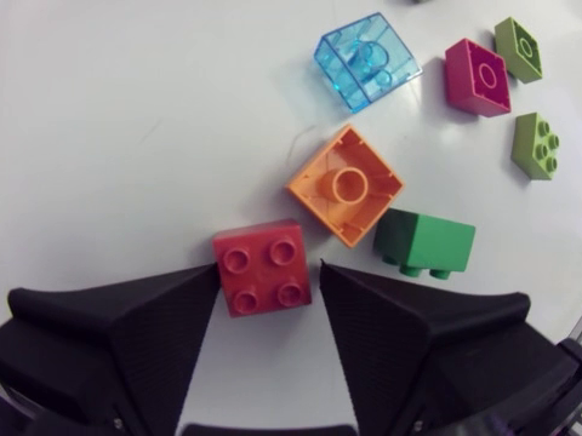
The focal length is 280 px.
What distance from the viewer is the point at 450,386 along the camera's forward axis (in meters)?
0.036

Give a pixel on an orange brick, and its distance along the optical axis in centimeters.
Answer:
(343, 183), 9.9 centimeters

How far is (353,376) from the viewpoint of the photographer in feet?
0.248

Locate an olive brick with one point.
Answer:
(519, 49)

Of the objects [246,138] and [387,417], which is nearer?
[387,417]

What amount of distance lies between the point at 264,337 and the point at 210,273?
46 millimetres

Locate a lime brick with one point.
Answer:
(534, 144)

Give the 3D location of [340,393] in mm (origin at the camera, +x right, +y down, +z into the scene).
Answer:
(29, 99, 130)

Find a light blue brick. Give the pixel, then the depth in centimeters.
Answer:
(369, 59), 8.9 centimeters

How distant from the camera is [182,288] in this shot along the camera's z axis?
70mm

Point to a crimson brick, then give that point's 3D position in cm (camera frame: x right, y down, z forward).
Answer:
(475, 74), at (9.3, -6.7, 9.8)

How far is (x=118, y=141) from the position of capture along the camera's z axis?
0.100 meters

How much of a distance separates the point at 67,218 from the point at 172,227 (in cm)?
5.8

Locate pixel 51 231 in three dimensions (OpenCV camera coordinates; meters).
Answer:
(-0.120, 0.010, 0.100)

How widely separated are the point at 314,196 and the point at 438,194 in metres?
0.067

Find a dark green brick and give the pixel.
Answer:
(424, 240)

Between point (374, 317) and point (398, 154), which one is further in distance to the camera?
point (398, 154)

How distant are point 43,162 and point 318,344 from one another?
166 millimetres

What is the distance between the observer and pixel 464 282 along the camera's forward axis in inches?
5.18

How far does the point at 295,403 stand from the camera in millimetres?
128

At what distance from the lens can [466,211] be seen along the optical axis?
0.125 m

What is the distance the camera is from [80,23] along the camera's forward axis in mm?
86
